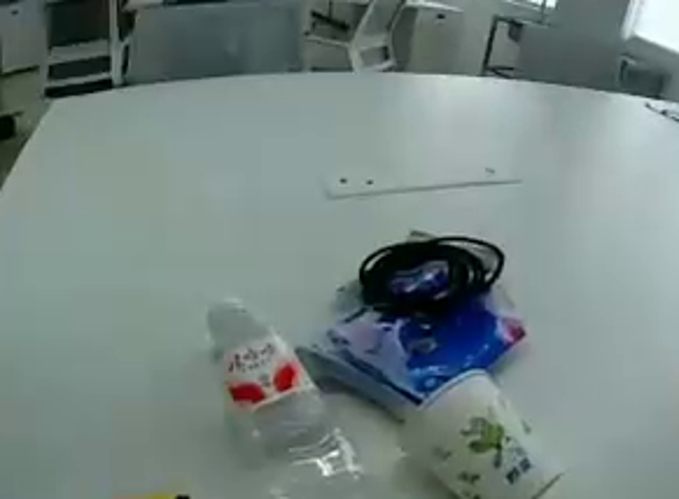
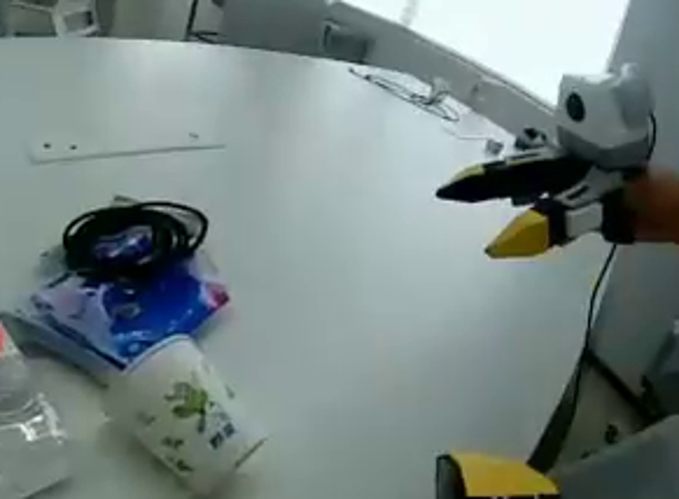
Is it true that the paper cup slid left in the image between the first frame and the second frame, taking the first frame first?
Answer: yes
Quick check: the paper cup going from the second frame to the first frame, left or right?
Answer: right
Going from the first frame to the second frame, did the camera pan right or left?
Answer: right
